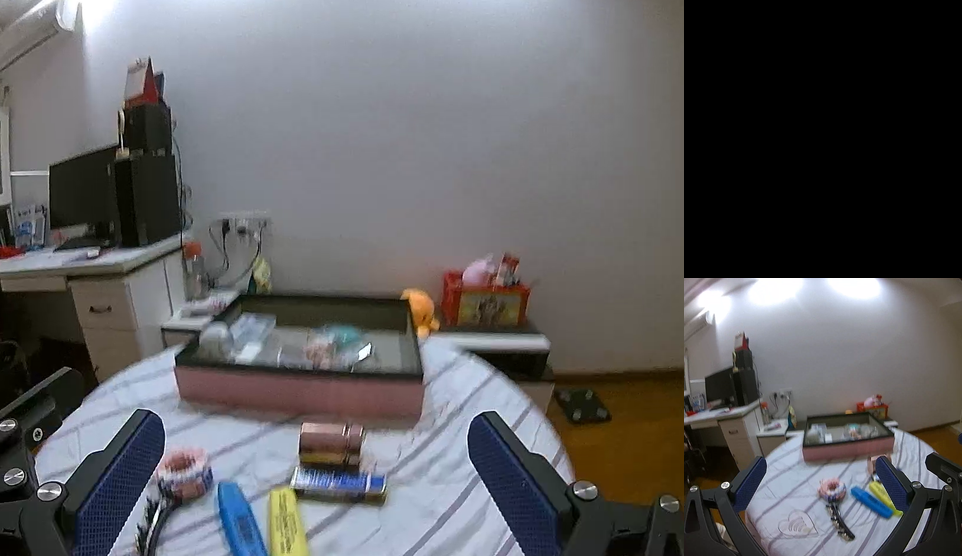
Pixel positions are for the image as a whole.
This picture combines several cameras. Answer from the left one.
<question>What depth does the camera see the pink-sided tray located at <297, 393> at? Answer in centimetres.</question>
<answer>About 36.6 centimetres.</answer>
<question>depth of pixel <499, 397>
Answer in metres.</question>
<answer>Somewhere near 0.385 metres.</answer>
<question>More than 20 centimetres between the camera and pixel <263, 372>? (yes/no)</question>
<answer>Yes</answer>
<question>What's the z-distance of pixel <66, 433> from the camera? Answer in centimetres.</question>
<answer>That's 28.9 centimetres.</answer>
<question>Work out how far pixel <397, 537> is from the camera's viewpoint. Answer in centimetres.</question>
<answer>It's about 21.4 centimetres away.</answer>
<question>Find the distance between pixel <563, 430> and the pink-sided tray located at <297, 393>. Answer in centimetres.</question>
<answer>Straight line: 142.3 centimetres.</answer>
